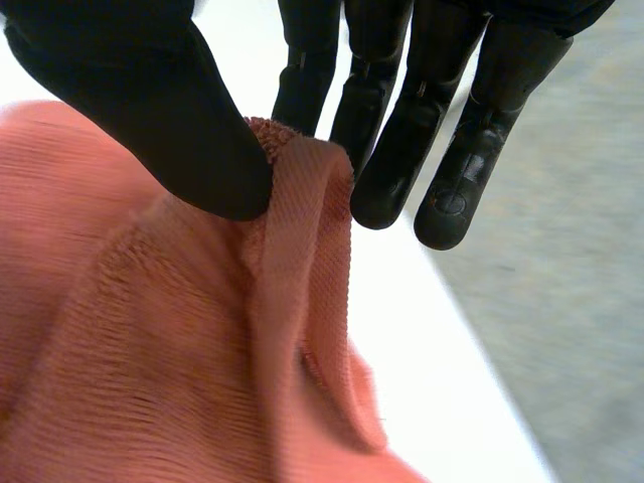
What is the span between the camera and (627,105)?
1.987 ft

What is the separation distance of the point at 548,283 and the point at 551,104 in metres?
0.326

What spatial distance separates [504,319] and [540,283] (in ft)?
0.251

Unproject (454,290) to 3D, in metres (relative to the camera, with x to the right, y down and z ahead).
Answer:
(0.234, 0.090, 0.681)

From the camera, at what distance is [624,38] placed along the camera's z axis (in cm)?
64.9

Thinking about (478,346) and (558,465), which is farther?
(478,346)

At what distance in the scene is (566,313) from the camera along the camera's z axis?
22.00 inches

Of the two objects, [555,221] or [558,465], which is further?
[555,221]

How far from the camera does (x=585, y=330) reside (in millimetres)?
536

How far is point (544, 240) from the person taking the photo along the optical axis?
612mm

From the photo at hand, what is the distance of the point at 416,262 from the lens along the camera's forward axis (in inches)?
25.05

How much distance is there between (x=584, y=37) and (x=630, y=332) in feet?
1.702

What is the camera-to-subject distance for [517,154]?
2.284 feet

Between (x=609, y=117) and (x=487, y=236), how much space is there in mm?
259

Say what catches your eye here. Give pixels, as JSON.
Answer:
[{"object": "orange towel", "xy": [152, 342]}]

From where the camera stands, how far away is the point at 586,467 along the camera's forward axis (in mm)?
484

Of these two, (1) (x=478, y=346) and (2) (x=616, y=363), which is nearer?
(2) (x=616, y=363)

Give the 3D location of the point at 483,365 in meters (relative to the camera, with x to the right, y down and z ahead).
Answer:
(0.237, 0.183, 0.566)
